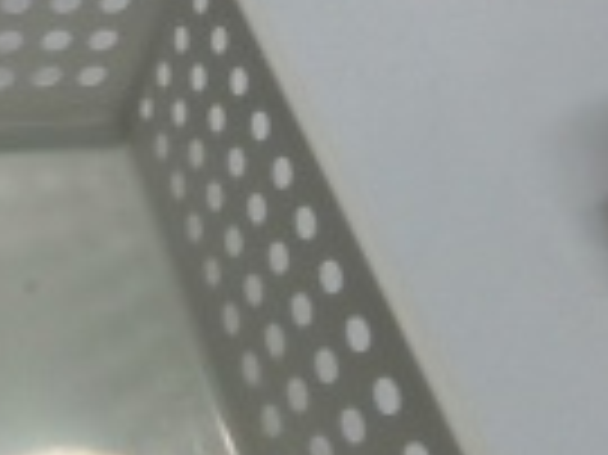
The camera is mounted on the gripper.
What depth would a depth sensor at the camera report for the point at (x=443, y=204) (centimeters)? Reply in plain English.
Maybe 36.2 cm.

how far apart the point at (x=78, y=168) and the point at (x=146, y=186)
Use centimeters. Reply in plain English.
Close to 2.2 cm.

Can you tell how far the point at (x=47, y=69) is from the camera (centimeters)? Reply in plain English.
Close to 28.9 cm.

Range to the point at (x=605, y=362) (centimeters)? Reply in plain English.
Estimated at 35.0 cm.

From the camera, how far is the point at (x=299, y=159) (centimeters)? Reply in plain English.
Somewhere near 24.0 cm.

